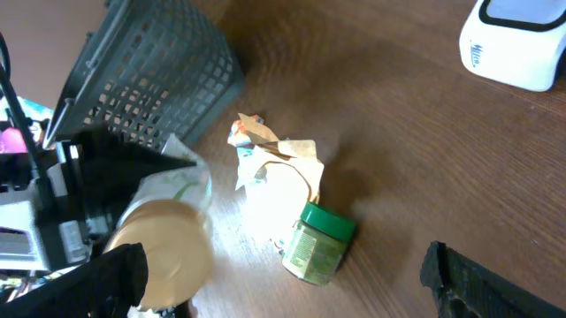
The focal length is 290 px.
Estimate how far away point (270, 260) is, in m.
0.447
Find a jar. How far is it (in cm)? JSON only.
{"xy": [325, 230], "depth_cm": 32.9}
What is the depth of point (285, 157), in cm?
36.3
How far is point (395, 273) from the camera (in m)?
0.319
